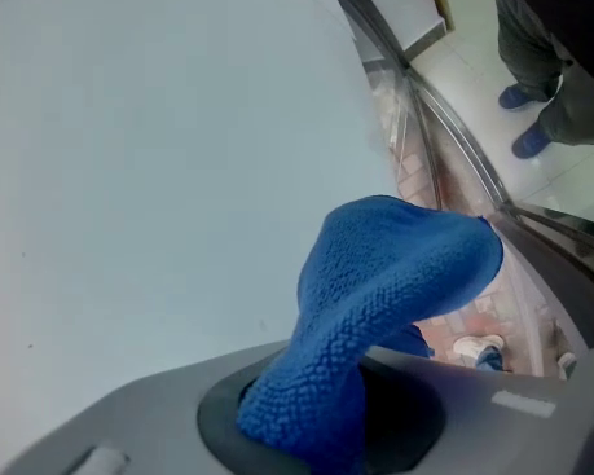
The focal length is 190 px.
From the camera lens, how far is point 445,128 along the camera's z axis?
727 millimetres

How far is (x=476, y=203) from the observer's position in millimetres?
728

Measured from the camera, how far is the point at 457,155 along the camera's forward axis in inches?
28.72

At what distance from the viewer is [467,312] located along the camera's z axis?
804 millimetres

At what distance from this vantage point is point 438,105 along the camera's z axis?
0.709 m

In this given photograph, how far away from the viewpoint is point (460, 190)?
2.554 ft
